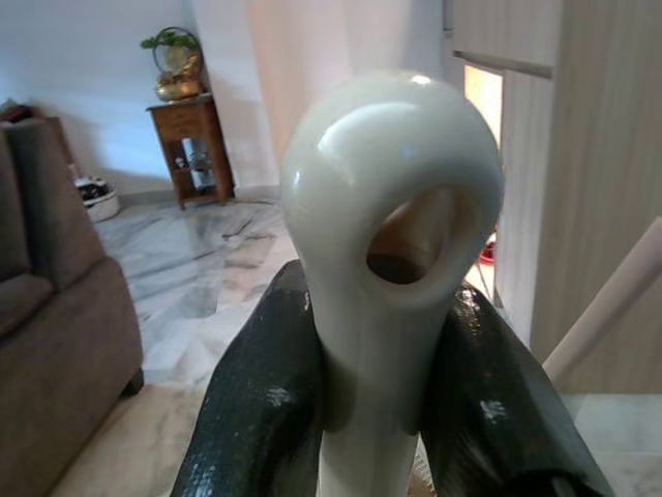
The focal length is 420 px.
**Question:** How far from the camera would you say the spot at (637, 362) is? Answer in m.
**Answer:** 1.015

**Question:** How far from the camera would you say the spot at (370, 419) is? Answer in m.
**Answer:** 0.074

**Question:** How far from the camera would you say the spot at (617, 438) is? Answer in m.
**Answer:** 0.959

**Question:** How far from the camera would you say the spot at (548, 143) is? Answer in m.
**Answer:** 0.842

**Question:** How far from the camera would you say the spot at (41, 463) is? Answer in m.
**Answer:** 0.905

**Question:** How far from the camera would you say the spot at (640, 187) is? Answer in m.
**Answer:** 0.844

